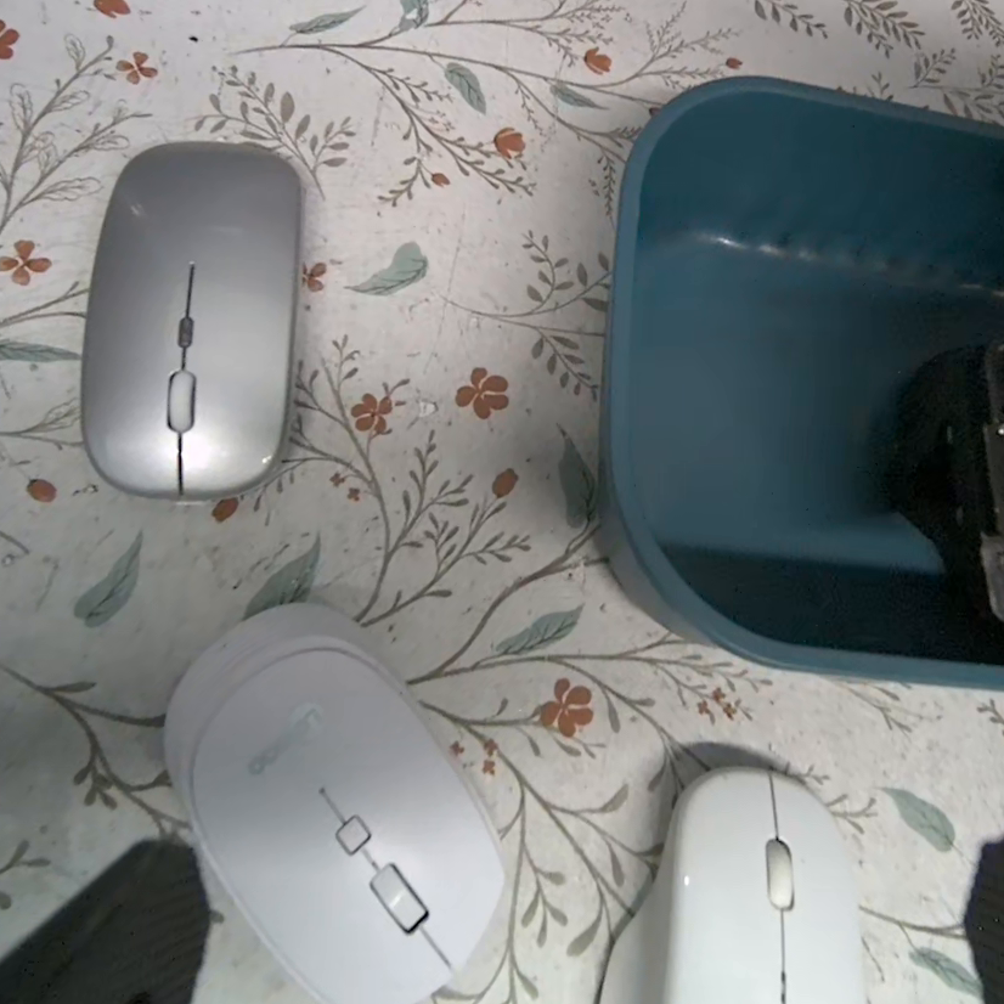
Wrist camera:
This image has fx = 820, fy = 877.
how wide the silver mouse is? Report lengths in centimetres. Answer: 5.6
Can u tell how long the silver mouse is
Report lengths in centimetres. Answer: 10.4
depth from camera for the silver mouse
Report lengths in centimetres. Answer: 23.9
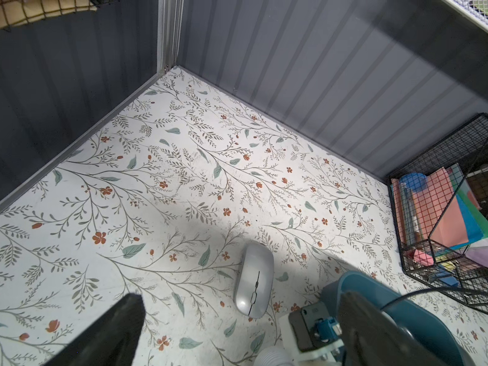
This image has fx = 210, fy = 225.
depth from camera for the silver mouse
Report lengths in centimetres. Answer: 33.4
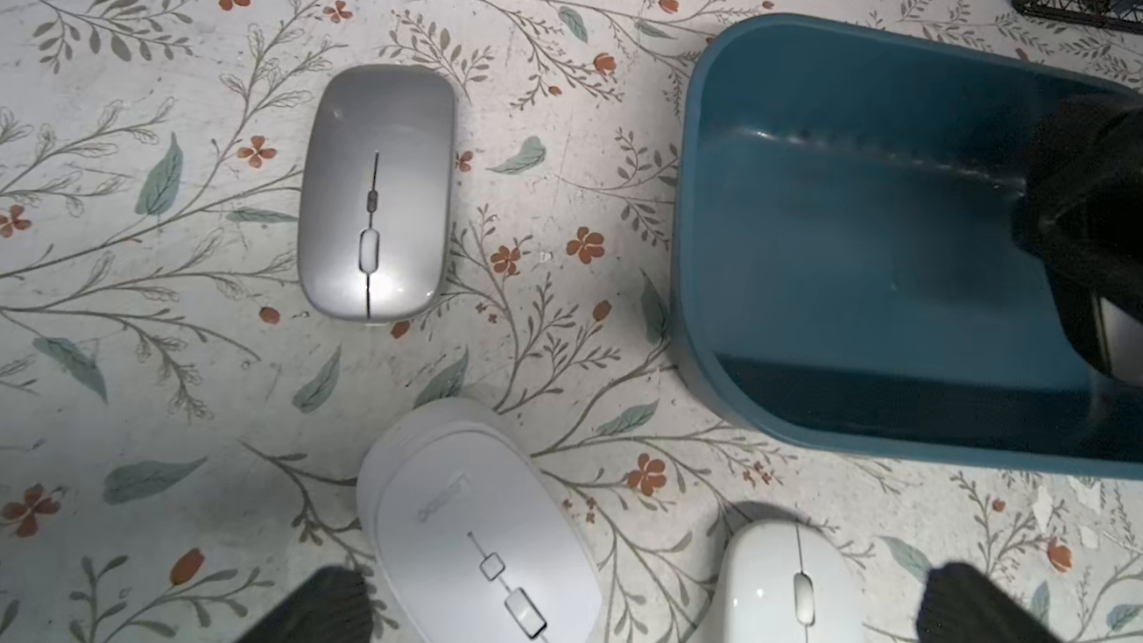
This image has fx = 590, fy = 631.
depth from camera for the silver mouse
Report lengths in centimetres. Answer: 23.8
